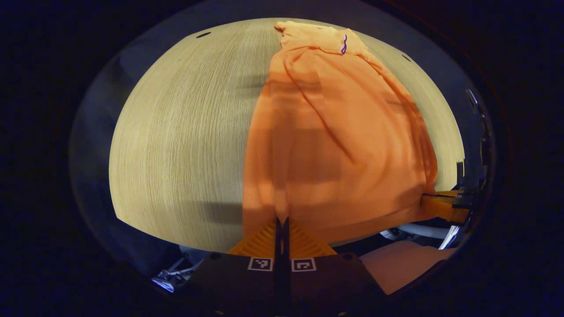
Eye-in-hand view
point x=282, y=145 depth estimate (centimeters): 14.9
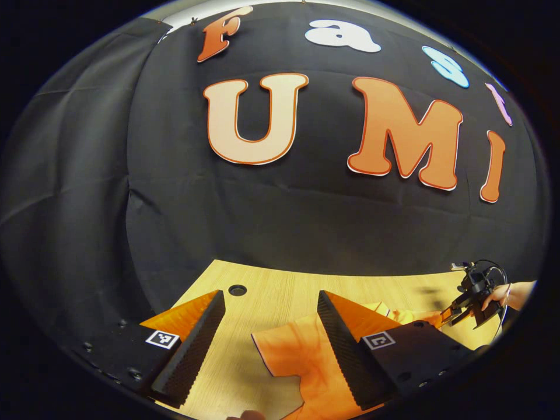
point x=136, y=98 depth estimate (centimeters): 39.3
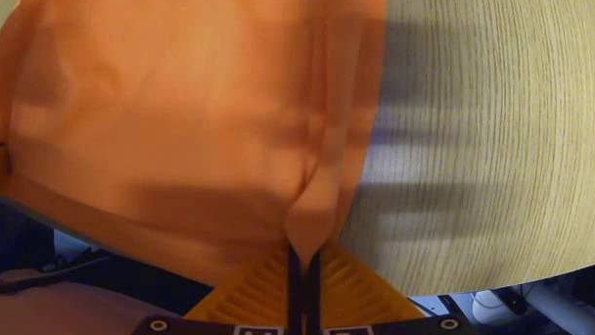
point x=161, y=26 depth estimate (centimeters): 14.6
